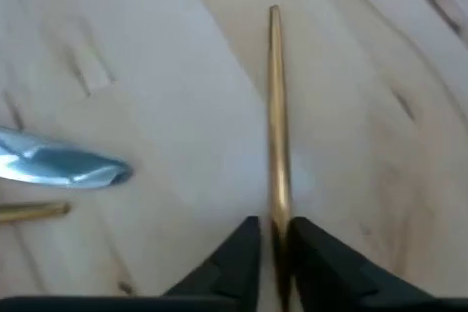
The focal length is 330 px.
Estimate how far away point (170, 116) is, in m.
0.095
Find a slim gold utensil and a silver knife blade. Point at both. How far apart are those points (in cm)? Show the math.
Slim gold utensil: at (274, 114), depth ≈ 9.4 cm
Silver knife blade: at (32, 166), depth ≈ 9.1 cm
Offset across the image ≈ 7.0 cm
Depth offset = 9.4 - 9.1 = 0.3 cm
Distance = √(offset across the image² + depth offset²) = √(7.0² + 0.3²) = 7.0 cm
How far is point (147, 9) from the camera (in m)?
0.099
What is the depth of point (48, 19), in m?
0.098
